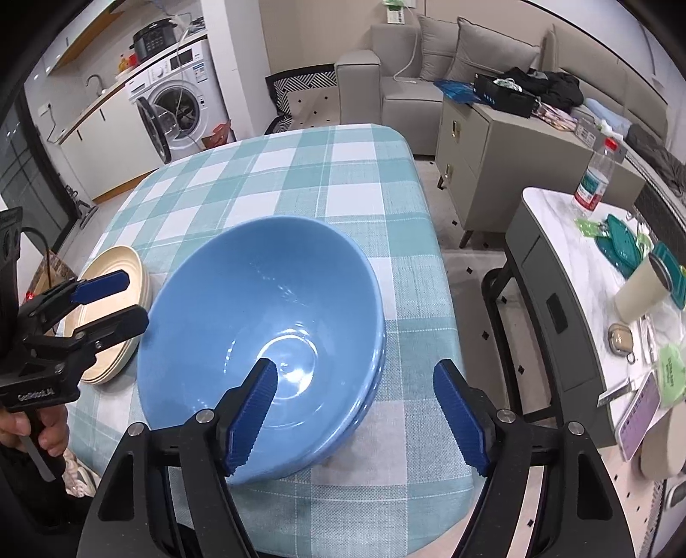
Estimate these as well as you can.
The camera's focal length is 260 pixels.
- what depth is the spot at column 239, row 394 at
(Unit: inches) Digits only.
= 3
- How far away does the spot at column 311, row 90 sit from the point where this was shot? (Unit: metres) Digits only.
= 1.39
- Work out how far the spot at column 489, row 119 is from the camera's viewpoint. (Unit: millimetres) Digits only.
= 447
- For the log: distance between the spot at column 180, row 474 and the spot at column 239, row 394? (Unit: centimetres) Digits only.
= 20
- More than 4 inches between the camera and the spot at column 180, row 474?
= Yep
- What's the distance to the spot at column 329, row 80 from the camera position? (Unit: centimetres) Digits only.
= 133
